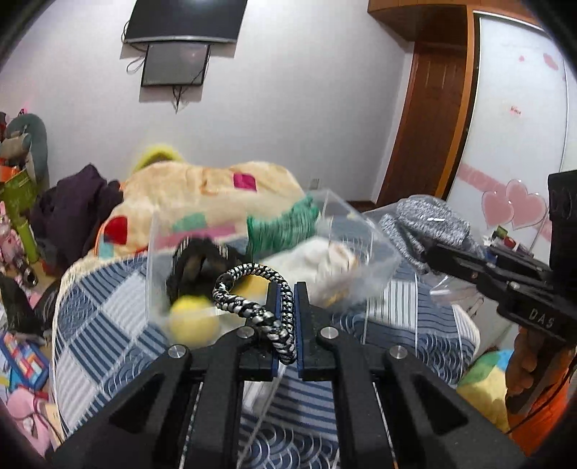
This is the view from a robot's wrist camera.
Which sits further from the lens, the spot at pixel (245, 66) or the spot at pixel (283, 243)? Answer in a sentence.
=> Ranking the spot at pixel (283, 243) and the spot at pixel (245, 66) by depth, the farther comes out as the spot at pixel (245, 66).
Compare the spot at pixel (255, 330) with the spot at pixel (436, 133): which one is closer to the camera? Answer in a sentence.
=> Weighing the spot at pixel (255, 330) against the spot at pixel (436, 133) for camera distance, the nearer is the spot at pixel (255, 330).
Depth-wise, the spot at pixel (281, 161) or the spot at pixel (238, 357): which comes first? Answer in a sentence.
=> For the spot at pixel (281, 161) versus the spot at pixel (238, 357), closer to the camera is the spot at pixel (238, 357).
Say the depth of the spot at pixel (437, 127). Measure in mm. Answer in a sentence.
=> Relative to the camera, the spot at pixel (437, 127) sits at a depth of 1536 millimeters.
Calculate the distance from the spot at pixel (283, 243) to the spot at pixel (255, 330). Measure in mm. Answer in a sentence.
=> The 3D distance between the spot at pixel (283, 243) and the spot at pixel (255, 330) comes to 207 millimeters.
